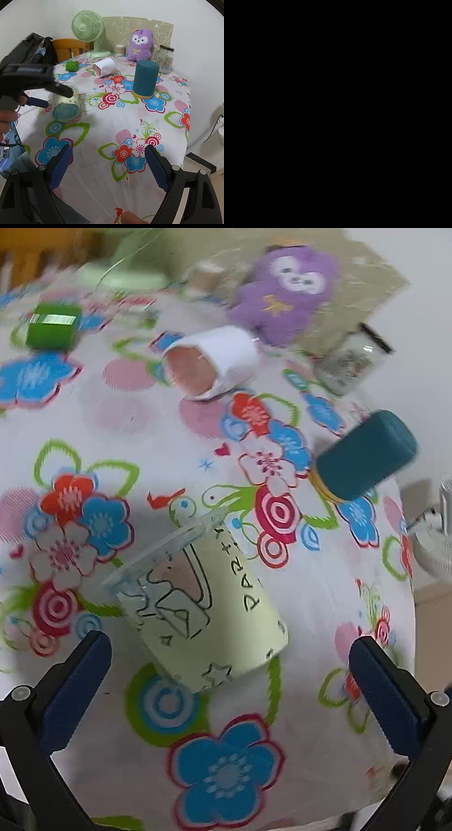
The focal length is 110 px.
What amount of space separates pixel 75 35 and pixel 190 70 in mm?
730

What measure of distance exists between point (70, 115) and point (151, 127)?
18.6 centimetres

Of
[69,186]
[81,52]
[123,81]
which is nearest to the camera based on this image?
[69,186]

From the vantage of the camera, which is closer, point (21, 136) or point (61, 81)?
point (21, 136)

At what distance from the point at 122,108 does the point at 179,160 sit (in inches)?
7.46

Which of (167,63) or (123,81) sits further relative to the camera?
(167,63)

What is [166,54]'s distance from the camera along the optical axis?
0.39 meters

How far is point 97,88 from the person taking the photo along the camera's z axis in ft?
1.13

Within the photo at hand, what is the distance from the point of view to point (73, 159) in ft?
0.59

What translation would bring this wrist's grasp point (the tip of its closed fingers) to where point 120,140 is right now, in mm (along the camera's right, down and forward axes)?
(21, 16, 84)

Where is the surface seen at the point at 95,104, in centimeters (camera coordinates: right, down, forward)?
(-4.5, -2.0, 28.7)

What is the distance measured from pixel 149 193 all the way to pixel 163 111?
213mm

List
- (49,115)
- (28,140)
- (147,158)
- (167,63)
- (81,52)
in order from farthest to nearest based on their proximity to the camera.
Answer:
(81,52), (167,63), (49,115), (28,140), (147,158)

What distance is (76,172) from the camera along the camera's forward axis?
160 millimetres

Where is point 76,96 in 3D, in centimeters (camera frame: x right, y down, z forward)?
(-8.2, -3.7, 23.0)

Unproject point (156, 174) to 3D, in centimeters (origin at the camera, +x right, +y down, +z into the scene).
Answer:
(4.2, 5.8, 8.0)

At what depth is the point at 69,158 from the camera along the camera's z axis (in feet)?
0.33

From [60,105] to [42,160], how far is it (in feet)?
0.40

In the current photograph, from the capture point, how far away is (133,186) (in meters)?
0.15

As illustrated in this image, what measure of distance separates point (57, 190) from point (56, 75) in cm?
47.1

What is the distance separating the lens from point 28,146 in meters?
0.18

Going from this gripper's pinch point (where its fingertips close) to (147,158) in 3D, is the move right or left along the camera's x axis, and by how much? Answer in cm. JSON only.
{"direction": "right", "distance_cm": 4.3}

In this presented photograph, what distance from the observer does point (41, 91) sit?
1.123 ft

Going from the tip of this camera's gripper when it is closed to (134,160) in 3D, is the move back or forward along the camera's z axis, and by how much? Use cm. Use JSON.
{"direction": "forward", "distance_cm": 5.4}

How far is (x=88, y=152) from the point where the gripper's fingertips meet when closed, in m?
0.09

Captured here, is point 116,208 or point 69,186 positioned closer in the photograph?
point 116,208

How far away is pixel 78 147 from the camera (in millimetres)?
198
